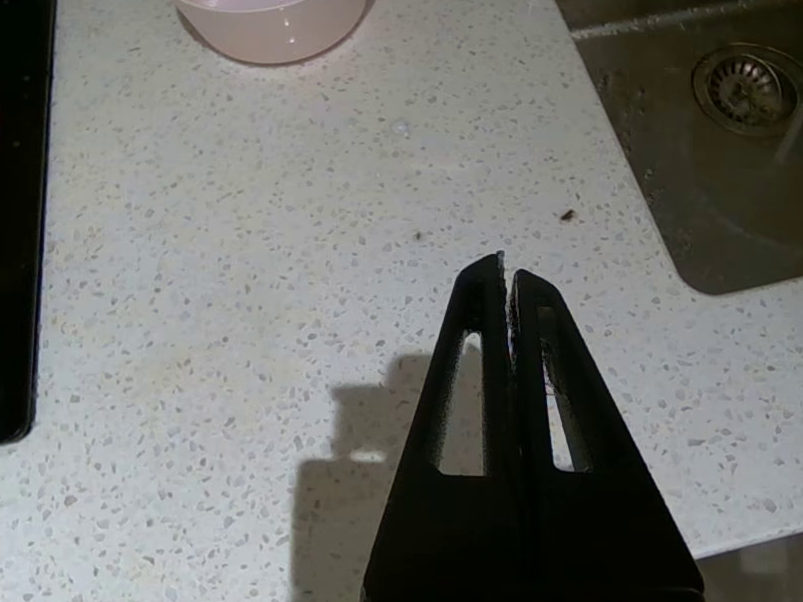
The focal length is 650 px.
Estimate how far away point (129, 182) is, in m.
0.34
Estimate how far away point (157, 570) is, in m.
0.26
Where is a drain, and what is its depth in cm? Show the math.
Pixel: (750, 81)
Endpoints: (699, 62), (792, 111)
Apparent size = sqrt((792 - 699)**2 + (111 - 62)**2) = 105 px
True size ~ 10.3 cm
Distance from the camera = focal length * true size / apparent size = 650 * 10.3 / 105 = 63.8 cm
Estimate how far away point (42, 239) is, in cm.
33.1
